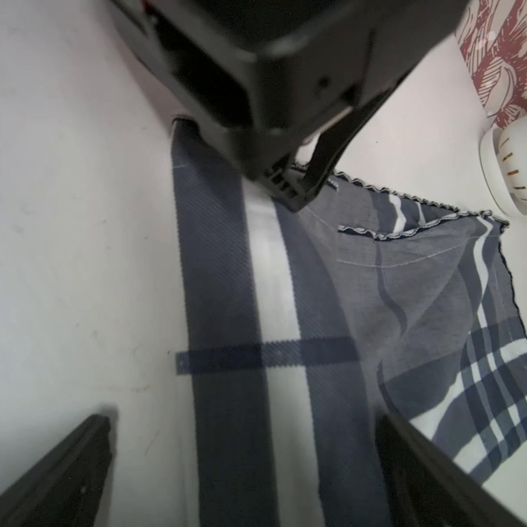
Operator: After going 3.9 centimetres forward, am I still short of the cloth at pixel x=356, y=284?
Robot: Yes
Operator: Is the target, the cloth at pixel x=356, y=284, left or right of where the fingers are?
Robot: Right
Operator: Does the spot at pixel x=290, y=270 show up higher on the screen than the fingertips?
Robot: Yes
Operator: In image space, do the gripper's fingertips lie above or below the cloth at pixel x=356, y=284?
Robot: Below
